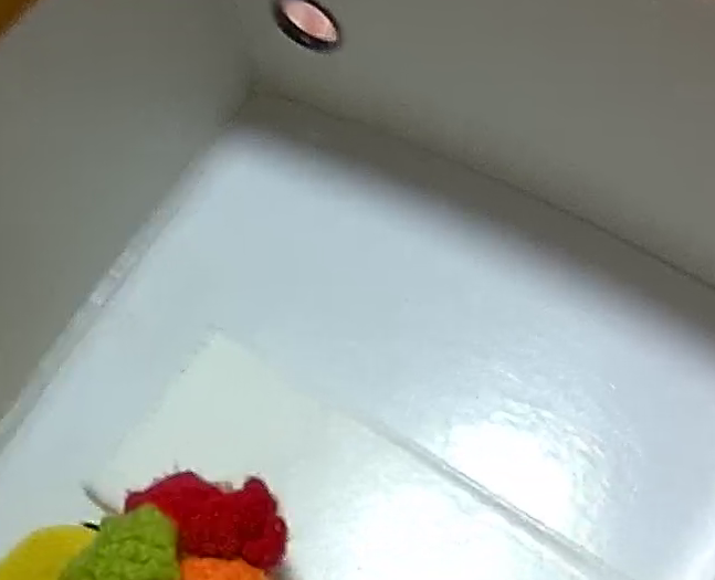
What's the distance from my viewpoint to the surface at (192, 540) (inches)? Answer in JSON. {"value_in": 5.5}
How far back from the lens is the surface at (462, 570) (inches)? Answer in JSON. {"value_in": 7.6}
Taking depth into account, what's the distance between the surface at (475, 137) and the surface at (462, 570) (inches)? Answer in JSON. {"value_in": 5.4}
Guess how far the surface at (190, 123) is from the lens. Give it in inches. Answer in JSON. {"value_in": 11.1}
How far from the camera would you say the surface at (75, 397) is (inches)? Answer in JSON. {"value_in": 10.1}
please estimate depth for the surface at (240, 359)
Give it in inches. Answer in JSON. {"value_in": 8.9}
